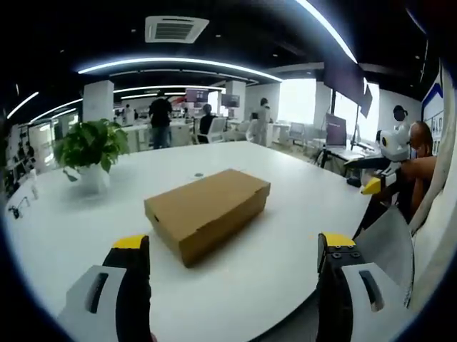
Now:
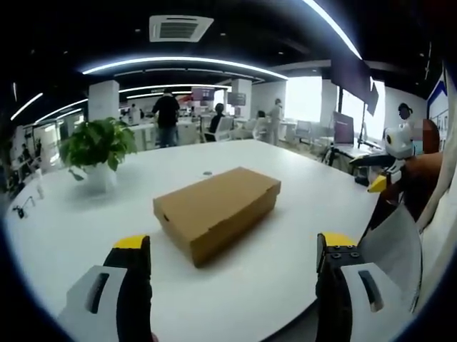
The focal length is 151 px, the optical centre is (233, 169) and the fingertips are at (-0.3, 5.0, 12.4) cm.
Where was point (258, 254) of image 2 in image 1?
[247, 255]
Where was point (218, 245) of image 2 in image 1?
[208, 245]
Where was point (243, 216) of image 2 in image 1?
[231, 218]
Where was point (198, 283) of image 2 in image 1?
[189, 283]
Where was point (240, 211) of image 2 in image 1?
[228, 212]
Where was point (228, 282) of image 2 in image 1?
[218, 282]
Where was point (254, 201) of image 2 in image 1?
[242, 202]
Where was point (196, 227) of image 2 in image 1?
[185, 227]
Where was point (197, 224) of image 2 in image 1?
[186, 225]
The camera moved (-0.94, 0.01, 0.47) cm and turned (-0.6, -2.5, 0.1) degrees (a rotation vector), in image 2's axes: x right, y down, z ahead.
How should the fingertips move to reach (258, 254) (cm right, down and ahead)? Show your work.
Match in image 1: (247, 255)
Lens distortion: too large to triangulate
Estimated depth ≈ 28.2 cm
Right of the camera ≈ 5.1 cm
Down from the camera ≈ 18.1 cm
From the fingertips = (right, down, depth) − fingertips = (5.1, 18.1, 28.2) − (-0.3, 5.0, 12.4) = (5.4, 13.1, 15.8) cm
Would closing now pinch that exact spot? no
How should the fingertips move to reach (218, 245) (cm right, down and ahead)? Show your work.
Match in image 1: (208, 245)
Lens distortion: small
Without the rotation = (208, 245) rotated by (0.6, 2.5, -0.1) degrees = (215, 243)
Disparity in x = 215 − 218 = -3 px, too small to triangulate
Estimated depth ≈ 27.5 cm
Right of the camera ≈ -3.0 cm
Down from the camera ≈ 15.2 cm
From the fingertips = (right, down, depth) − fingertips = (-3.0, 15.2, 27.5) − (-0.3, 5.0, 12.4) = (-2.7, 10.2, 15.1) cm
Would closing now pinch that exact spot? no
